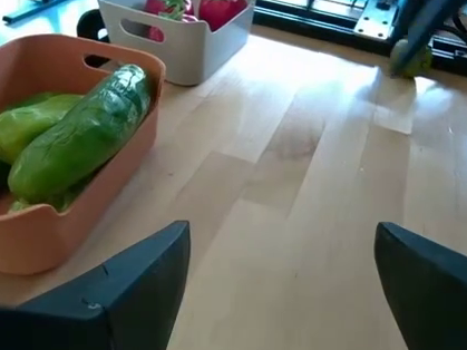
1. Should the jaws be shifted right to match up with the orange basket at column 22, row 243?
no
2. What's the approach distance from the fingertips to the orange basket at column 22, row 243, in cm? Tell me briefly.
9.0 centimeters ahead.
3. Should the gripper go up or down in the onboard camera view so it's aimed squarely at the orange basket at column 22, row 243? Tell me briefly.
That's a move down.
